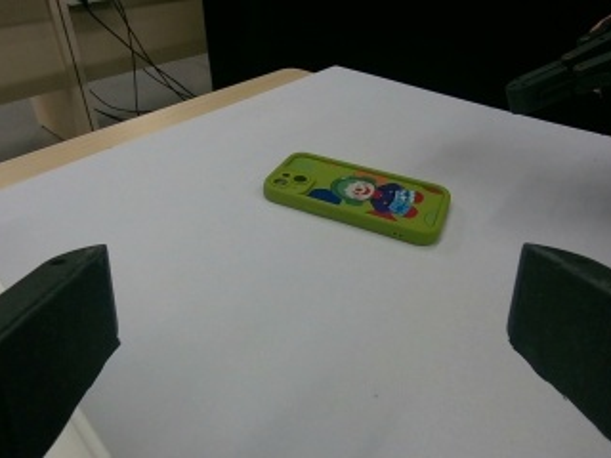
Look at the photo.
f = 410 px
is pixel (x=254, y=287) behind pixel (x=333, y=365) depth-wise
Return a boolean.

True

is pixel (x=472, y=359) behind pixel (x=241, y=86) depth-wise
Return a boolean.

False

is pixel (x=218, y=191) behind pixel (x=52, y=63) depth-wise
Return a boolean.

False

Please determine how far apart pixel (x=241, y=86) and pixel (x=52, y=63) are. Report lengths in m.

Approximately 1.184 m.

